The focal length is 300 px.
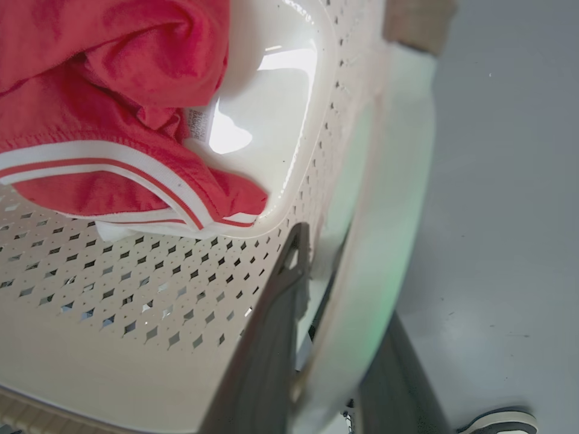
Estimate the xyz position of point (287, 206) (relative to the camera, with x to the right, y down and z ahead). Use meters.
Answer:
(-0.001, -0.008, 0.235)

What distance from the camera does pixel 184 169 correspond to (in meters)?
0.200

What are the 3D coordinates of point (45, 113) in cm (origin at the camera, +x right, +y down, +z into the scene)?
(-12.7, -5.4, 16.4)

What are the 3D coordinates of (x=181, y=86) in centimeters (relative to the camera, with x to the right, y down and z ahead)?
(-6.2, -7.6, 17.9)

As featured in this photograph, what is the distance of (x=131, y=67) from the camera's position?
0.544 ft

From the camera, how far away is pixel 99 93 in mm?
180

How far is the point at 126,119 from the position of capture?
0.185 m

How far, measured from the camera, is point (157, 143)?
0.194 m

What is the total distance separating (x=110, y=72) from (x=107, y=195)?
0.240 feet

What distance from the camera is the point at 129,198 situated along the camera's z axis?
0.202 meters

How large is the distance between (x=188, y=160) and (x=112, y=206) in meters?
0.055

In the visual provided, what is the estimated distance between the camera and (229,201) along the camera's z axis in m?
0.221

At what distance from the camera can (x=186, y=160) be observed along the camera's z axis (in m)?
0.202

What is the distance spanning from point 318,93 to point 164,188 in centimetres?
12.1

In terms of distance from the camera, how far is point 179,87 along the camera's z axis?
0.179 m

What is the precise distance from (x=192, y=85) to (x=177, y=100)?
0.014 meters
